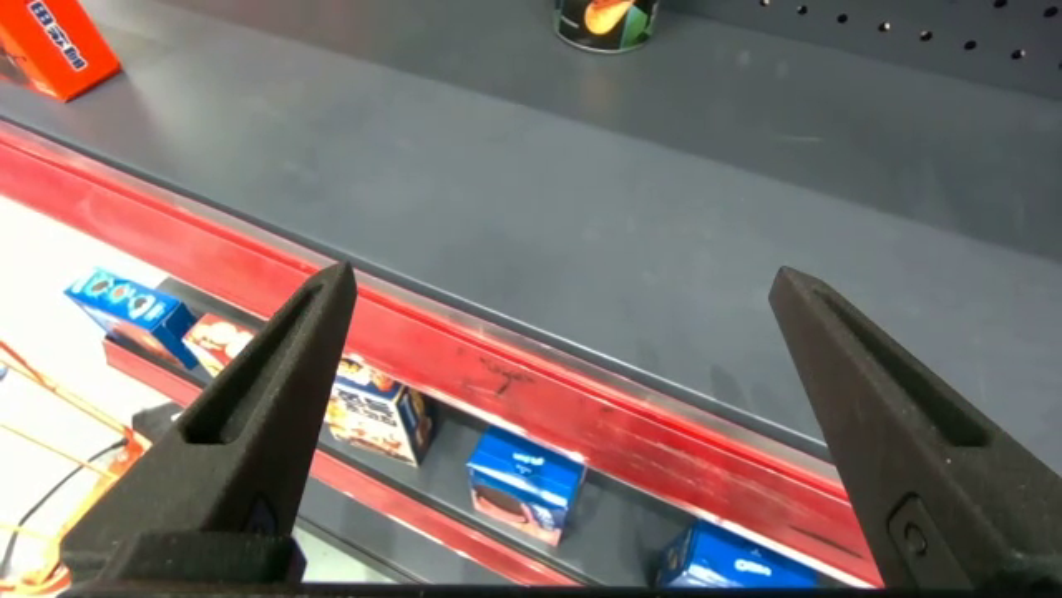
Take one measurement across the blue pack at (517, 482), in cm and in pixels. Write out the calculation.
Actual size ≈ 9.3 cm
Edge pixels: (470, 462), (572, 507)
Size in pixels = √((572 - 470)² + (507 - 462)²) = 111 px
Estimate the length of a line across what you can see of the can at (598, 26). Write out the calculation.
Actual size ≈ 6.9 cm
Edge pixels: (556, 26), (651, 26)
Size in pixels = 651 - 556 = 95 px
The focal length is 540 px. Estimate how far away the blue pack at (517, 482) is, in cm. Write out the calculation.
Distance from the camera = focal length · actual size / size in pixels = 540 · 9.3 / 111 = 45.2 cm
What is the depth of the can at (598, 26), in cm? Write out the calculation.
Distance from the camera = focal length · actual size / size in pixels = 540 · 6.9 / 95 = 39.2 cm
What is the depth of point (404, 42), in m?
0.391
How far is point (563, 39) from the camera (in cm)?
40.0
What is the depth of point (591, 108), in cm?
35.7
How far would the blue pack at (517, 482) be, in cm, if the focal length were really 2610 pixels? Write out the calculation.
Distance from the camera = focal length · actual size / size in pixels = 2610 · 9.3 / 111 = 218.7 cm
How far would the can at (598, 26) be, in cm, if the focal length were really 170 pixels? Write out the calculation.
Distance from the camera = focal length · actual size / size in pixels = 170 · 6.9 / 95 = 12.3 cm
